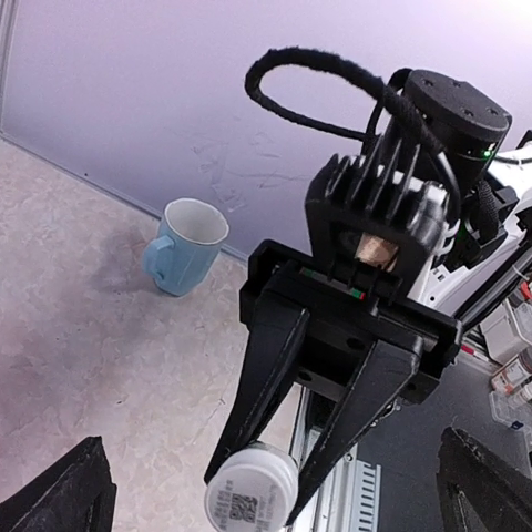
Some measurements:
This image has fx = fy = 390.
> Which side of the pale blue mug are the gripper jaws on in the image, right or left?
Right
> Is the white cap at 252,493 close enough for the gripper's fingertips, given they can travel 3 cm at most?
Yes
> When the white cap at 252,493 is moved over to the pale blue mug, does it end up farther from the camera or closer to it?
Farther
